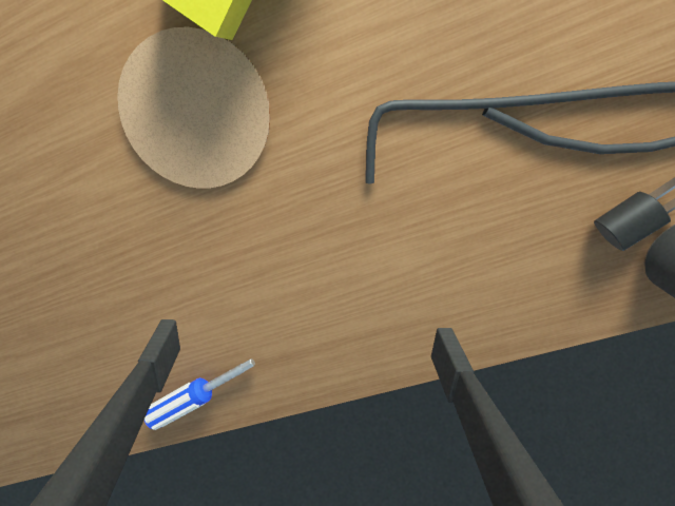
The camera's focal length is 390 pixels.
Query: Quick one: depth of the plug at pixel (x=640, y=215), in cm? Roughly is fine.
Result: It's about 25 centimeters away.
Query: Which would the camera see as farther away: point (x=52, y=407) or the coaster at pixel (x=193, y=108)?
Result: Point (x=52, y=407) is farther.
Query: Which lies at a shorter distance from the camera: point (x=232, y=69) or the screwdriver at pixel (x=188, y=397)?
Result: Point (x=232, y=69) sits closer.
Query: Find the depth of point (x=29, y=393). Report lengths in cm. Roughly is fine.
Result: I'd say 32 centimeters.
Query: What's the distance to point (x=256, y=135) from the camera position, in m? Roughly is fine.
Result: It's roughly 0.23 meters from the lens.
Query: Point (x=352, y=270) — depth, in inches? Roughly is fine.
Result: Around 11 inches.
